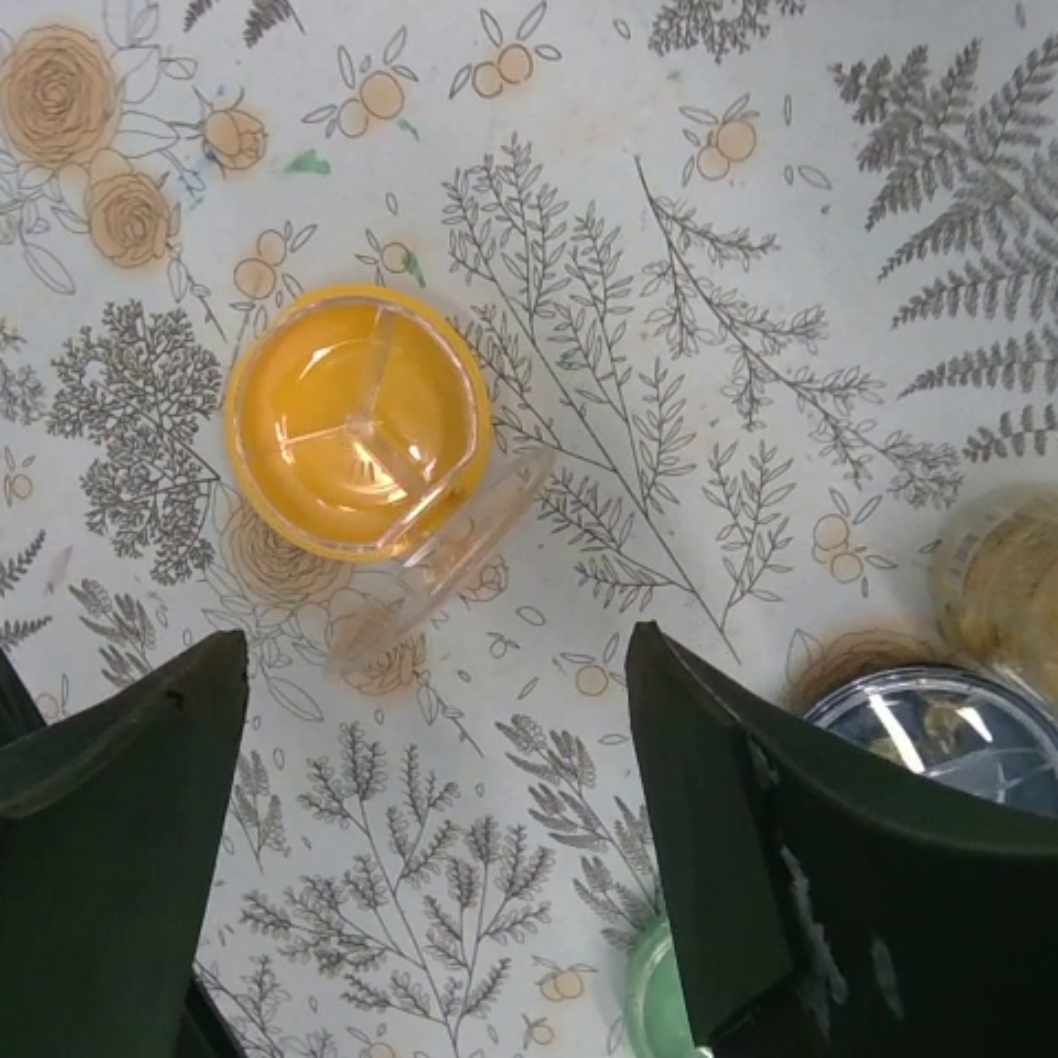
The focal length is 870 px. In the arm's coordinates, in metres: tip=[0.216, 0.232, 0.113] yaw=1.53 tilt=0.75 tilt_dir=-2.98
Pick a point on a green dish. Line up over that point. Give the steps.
Green dish: pixel (657, 1023)
Spot straight below the gripper: (508, 556)
Error right in the picture ≈ 0.047 m
Error up in the picture ≈ -0.132 m
Picture right, in the arm's axes = (cos(yaw), sin(yaw)) = (cos(1.53), sin(1.53)) = (0.041, 0.999)
Picture up, in the arm's axes = (-sin(yaw), cos(yaw)) = (-0.999, 0.041)
Move = error right · picture right + error up · picture up = 0.047 · (0.041, 0.999) + (-0.132) · (-0.999, 0.041) = (0.134, 0.042) m
Goal = tip + move = (0.216, 0.232) + (0.134, 0.042) = (0.350, 0.274) m
Distance to move = √(0.134² + 0.042²) = 0.140 m
Lined up before the move (within 0.02 m)? 0.140 ≥ 0.02, so no
